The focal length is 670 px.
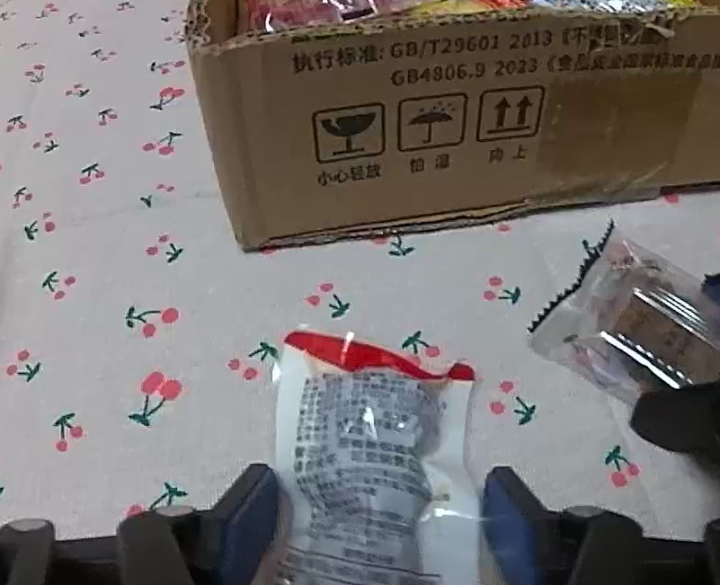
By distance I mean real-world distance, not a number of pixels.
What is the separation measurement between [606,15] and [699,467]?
13.0 cm

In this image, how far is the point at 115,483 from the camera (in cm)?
16.6

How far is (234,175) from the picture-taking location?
0.625 feet

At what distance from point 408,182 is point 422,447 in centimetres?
8.5

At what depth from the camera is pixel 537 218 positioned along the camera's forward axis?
0.23 meters

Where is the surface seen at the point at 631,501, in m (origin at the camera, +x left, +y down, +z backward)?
(-0.071, 0.055, -0.160)

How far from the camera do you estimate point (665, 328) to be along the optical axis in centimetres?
17.5

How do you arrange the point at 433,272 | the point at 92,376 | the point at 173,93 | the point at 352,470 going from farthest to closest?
the point at 173,93 > the point at 433,272 > the point at 92,376 > the point at 352,470

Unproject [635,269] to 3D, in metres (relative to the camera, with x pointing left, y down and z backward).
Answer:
(-0.082, -0.008, -0.189)

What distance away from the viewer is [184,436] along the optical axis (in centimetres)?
17.6

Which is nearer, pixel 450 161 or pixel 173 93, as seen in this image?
pixel 450 161

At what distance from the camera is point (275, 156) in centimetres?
18.8

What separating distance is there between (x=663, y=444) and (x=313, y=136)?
0.13 m

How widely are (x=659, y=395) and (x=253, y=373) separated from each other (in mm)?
111

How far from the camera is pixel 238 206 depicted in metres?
0.20

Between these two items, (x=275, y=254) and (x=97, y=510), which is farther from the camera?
(x=275, y=254)

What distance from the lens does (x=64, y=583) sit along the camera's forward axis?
82 millimetres

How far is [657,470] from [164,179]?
0.639 feet

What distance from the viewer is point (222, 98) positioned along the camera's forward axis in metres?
0.17

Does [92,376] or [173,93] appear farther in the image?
[173,93]

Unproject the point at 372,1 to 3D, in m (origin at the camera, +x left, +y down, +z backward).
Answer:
(-0.004, -0.102, -0.219)

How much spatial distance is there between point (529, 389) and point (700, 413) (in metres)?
0.05

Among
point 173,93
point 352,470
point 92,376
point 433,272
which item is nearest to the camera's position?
point 352,470
